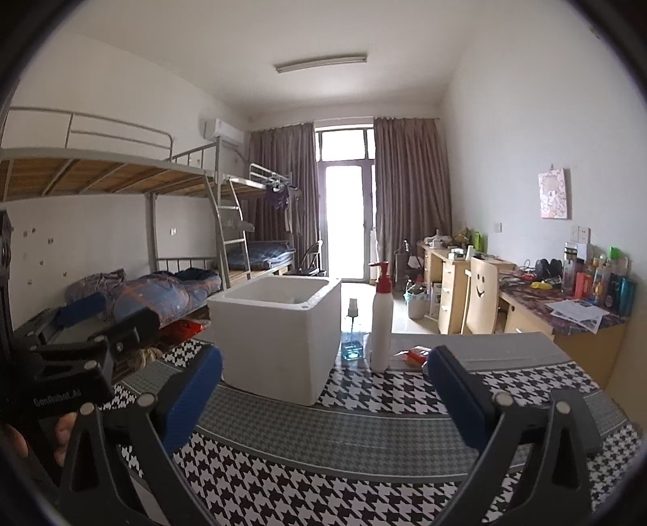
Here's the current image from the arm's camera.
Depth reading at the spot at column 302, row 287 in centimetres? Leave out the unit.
41.8

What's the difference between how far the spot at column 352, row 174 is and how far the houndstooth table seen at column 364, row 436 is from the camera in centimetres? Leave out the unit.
332.6

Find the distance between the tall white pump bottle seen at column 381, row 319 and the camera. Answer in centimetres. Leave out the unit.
38.8

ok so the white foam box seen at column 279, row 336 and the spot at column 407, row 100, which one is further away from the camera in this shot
spot at column 407, row 100

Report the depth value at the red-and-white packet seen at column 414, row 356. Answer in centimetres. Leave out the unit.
38.9

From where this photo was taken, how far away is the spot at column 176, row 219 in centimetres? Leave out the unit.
243.3

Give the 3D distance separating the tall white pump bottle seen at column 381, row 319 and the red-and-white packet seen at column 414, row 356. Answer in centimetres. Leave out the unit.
9.2

